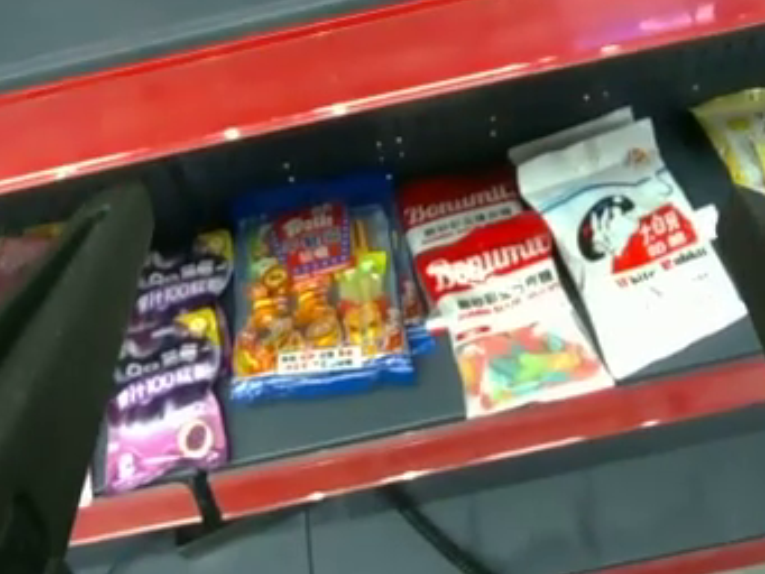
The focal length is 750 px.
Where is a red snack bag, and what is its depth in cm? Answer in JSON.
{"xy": [528, 359], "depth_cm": 63.8}
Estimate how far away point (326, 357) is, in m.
0.653
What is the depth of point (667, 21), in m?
0.309
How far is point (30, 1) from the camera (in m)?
0.362
